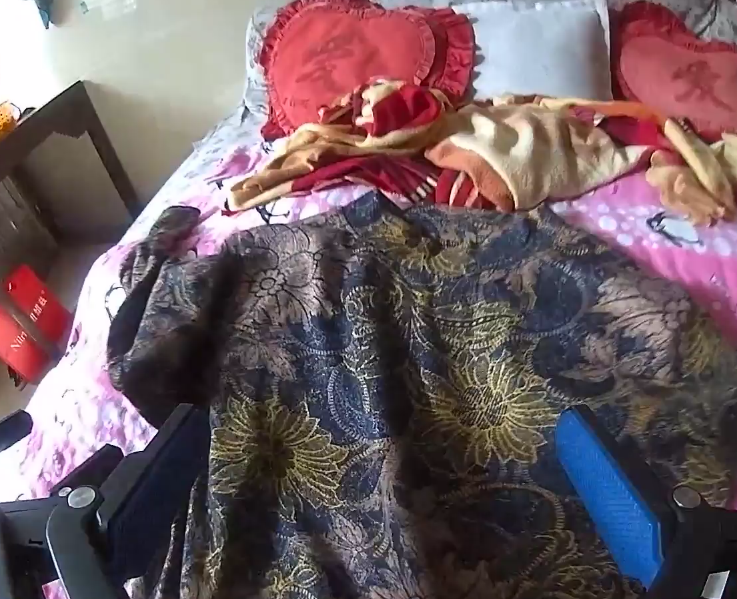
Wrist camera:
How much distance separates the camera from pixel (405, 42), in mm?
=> Approximately 593 mm.
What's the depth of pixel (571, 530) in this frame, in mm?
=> It's about 189 mm away.
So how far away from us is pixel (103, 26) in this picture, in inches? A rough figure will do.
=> Depth: 39 in.
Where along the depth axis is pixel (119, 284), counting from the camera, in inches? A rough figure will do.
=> That's 16 in.
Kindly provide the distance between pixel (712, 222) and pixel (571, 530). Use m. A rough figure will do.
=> Looks like 0.28 m.
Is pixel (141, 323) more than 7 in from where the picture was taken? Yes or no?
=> yes
